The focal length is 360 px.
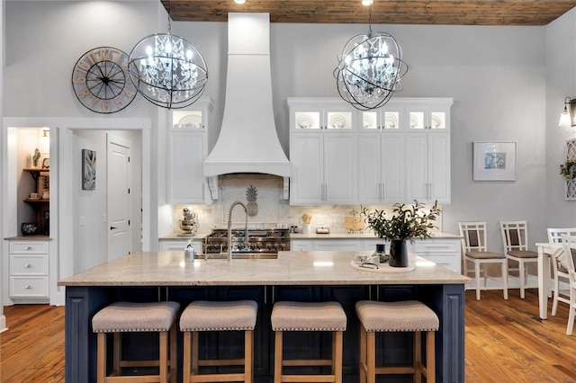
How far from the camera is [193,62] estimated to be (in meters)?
3.04

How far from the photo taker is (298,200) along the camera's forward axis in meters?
5.12

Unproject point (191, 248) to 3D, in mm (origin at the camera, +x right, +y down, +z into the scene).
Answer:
(-781, 461, 2895)

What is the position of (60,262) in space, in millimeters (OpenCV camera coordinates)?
(-2980, 926, 4703)

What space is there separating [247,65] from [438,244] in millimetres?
3673

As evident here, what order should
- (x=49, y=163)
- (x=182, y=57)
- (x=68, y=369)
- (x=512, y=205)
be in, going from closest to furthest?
(x=68, y=369)
(x=182, y=57)
(x=49, y=163)
(x=512, y=205)

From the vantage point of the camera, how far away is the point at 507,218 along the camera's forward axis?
560 cm

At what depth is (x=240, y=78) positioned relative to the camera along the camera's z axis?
509 centimetres

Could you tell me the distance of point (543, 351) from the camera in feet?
11.0

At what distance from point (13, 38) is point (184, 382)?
5109 millimetres

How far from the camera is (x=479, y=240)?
5438mm

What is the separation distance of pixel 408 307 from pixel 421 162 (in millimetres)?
3154

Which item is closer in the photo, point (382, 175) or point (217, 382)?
point (217, 382)

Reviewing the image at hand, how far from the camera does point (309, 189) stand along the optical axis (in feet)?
16.8

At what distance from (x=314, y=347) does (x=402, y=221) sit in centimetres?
115

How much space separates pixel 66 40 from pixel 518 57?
6.65 m

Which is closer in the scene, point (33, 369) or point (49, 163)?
point (33, 369)

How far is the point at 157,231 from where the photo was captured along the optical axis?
4801mm

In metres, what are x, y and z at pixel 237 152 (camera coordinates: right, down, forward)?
(-0.70, -0.54, 4.91)

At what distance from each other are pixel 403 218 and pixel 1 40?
4.26 meters

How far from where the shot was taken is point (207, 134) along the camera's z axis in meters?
5.06

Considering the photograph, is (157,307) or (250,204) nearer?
(157,307)

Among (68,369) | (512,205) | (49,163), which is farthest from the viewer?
(512,205)
